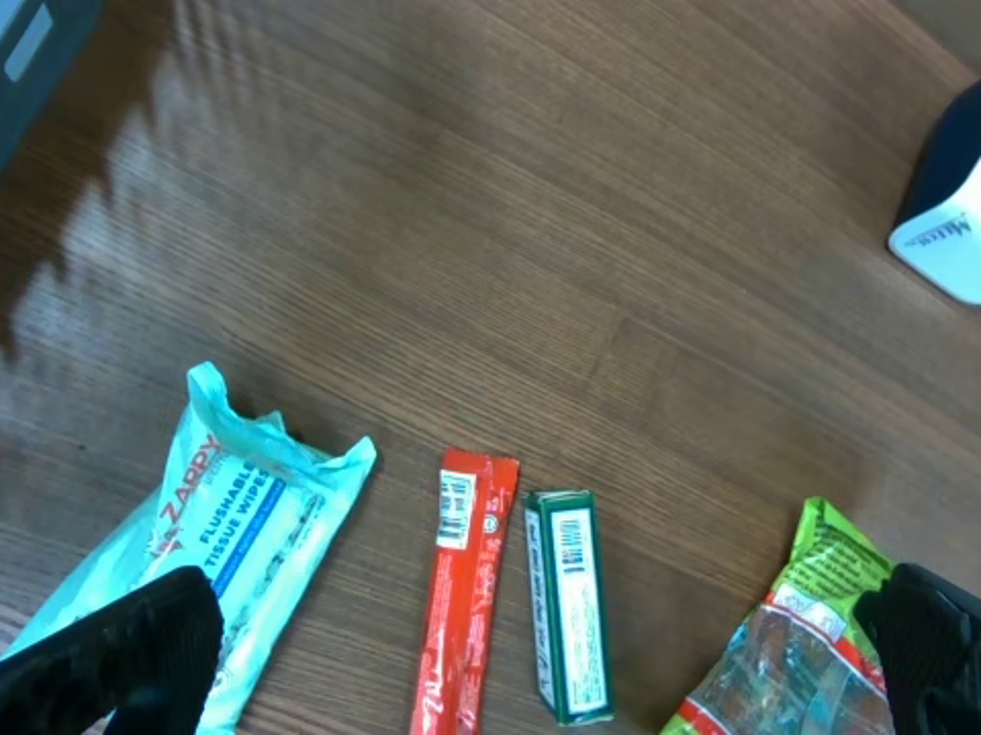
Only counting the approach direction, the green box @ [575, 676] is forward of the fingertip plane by twelve centimetres.
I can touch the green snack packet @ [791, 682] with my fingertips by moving twelve centimetres right, twenty-two centimetres down and sixteen centimetres forward.
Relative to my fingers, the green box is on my right.
